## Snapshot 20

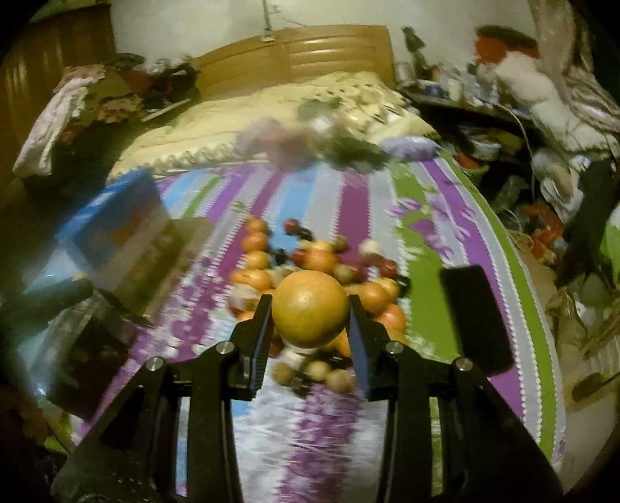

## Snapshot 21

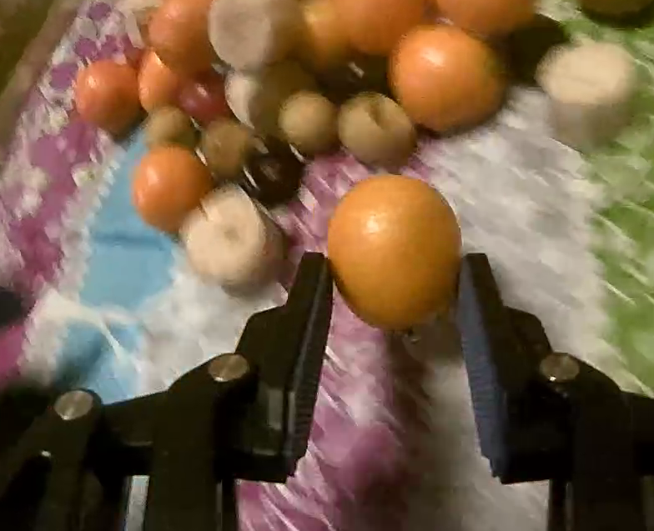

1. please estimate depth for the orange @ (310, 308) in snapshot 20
Roughly 4.1 in from the viewpoint.
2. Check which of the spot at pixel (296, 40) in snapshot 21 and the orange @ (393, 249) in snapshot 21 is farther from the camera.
The spot at pixel (296, 40) in snapshot 21 is the farther one.
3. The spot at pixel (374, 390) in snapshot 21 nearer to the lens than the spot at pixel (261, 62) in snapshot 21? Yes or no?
Yes.
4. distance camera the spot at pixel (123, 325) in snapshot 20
About 10.4 in from the camera.
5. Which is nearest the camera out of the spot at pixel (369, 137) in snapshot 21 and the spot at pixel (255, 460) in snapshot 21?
The spot at pixel (255, 460) in snapshot 21 is nearer.
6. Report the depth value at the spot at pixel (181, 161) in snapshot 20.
Looks like 28.9 in.
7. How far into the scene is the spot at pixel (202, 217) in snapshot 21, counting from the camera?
Depth: 7.5 in.
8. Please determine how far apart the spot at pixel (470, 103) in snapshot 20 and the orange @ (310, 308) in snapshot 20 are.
I'd say 50.2 in.
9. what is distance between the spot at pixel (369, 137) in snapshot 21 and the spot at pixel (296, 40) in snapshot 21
It comes to 2.0 in.
